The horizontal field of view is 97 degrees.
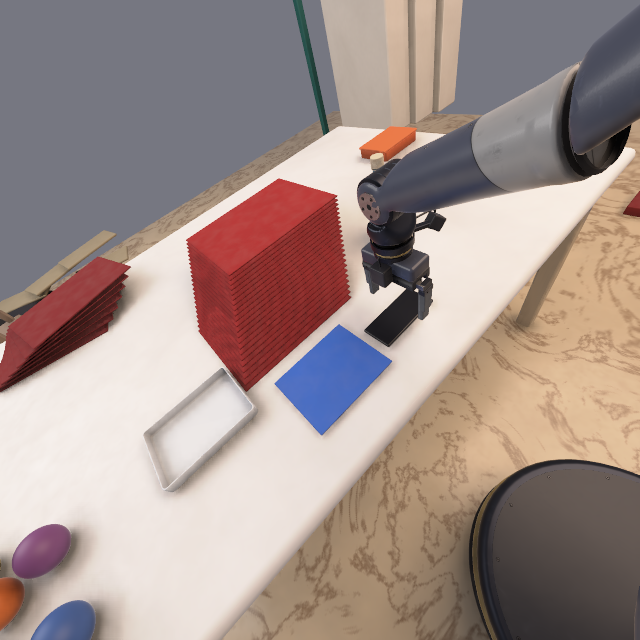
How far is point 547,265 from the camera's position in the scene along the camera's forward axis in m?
1.04

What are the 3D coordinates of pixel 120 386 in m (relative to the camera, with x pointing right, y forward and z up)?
(-0.492, 0.694, -0.164)

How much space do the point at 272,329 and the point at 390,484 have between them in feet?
2.69

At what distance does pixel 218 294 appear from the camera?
698 millimetres

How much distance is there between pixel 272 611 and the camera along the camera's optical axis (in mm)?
926

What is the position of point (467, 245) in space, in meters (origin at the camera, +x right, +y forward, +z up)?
(0.357, 0.682, 0.180)

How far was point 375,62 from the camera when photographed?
1657 millimetres

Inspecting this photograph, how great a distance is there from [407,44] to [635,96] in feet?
6.90

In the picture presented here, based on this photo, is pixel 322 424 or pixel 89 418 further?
pixel 89 418

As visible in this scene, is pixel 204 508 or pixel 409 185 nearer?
pixel 409 185

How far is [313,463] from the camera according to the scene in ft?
1.53

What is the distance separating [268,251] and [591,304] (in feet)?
4.88

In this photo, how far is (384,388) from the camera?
0.52 m

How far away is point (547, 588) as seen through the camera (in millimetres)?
638

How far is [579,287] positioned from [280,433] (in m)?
1.60

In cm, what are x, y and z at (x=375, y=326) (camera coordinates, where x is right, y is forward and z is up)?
(11.7, 59.6, -1.4)

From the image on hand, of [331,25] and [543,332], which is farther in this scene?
[331,25]

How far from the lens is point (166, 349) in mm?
734

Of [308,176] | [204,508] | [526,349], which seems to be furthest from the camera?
[526,349]

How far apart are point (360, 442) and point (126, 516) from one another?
16.97 inches

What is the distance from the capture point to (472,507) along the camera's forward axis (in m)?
0.96

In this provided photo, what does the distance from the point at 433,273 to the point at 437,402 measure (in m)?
0.75

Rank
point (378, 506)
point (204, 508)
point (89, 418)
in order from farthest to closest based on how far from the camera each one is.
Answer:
point (378, 506) > point (89, 418) > point (204, 508)
